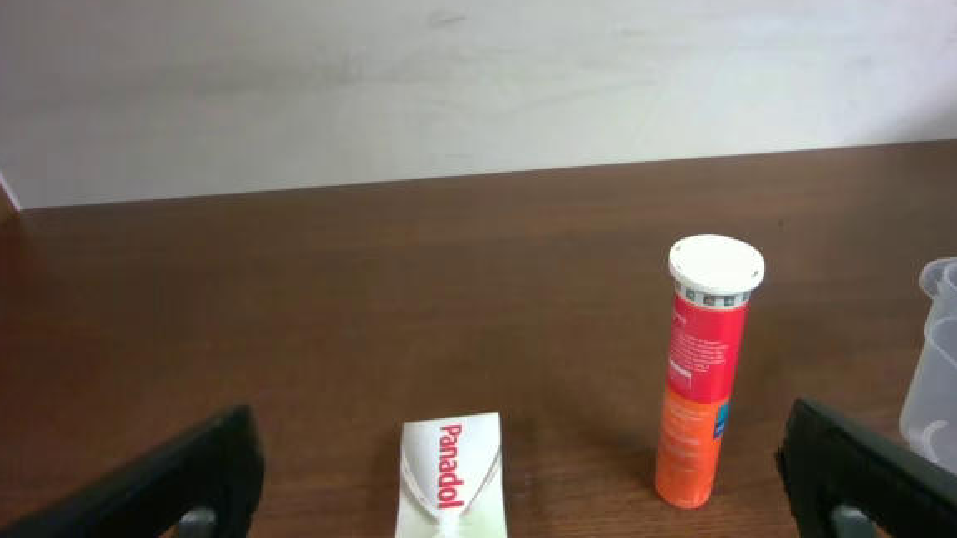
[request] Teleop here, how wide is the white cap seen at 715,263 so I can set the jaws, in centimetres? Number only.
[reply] 3.5
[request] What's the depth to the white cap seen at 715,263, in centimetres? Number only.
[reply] 20.0
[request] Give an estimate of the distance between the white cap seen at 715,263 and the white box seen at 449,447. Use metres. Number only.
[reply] 0.154
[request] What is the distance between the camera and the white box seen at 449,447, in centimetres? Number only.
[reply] 26.2
